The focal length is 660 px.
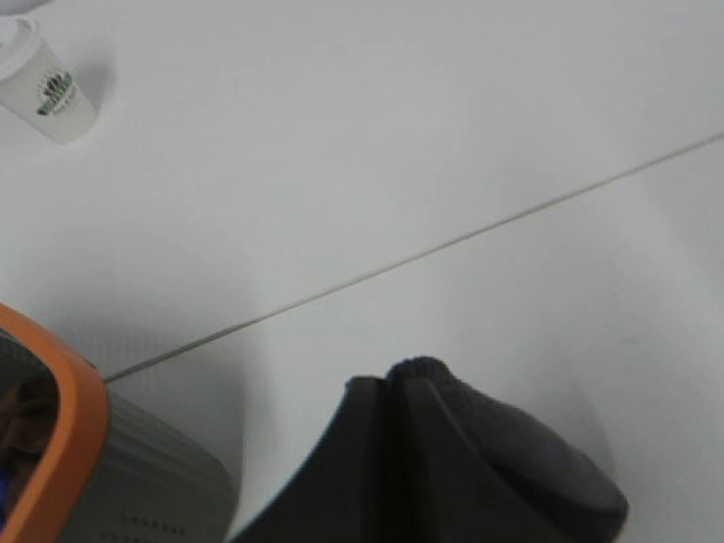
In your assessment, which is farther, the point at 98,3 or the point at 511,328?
the point at 98,3

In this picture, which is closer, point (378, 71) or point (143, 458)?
point (143, 458)

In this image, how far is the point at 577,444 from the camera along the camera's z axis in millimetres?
421

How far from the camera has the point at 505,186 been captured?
21.03 inches

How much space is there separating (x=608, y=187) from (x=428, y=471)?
18.27 inches

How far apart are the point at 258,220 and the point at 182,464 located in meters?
0.24

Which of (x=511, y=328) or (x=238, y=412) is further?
(x=238, y=412)

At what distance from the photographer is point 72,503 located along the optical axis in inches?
12.72

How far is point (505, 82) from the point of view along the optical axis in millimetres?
587

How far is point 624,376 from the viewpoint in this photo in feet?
1.42

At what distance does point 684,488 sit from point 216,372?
0.34 meters

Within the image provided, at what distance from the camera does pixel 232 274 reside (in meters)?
0.58

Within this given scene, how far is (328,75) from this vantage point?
0.67 metres

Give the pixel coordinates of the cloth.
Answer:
[535, 472]

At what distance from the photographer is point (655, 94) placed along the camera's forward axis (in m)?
0.53

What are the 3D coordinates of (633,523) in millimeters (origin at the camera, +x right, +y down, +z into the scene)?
(160, 148, 391)

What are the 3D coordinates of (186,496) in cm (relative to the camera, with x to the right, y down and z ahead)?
(-10.9, 14.0, 42.3)

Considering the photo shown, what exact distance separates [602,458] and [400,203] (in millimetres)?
255
